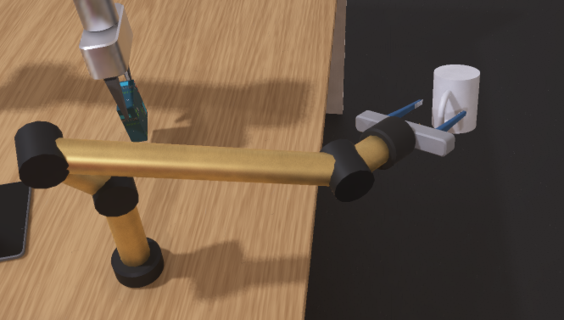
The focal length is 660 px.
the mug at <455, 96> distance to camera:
0.99m.
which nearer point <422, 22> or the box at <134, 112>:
The box at <134, 112>.
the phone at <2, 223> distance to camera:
1.06m.
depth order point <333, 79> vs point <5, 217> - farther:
Point <333, 79>.
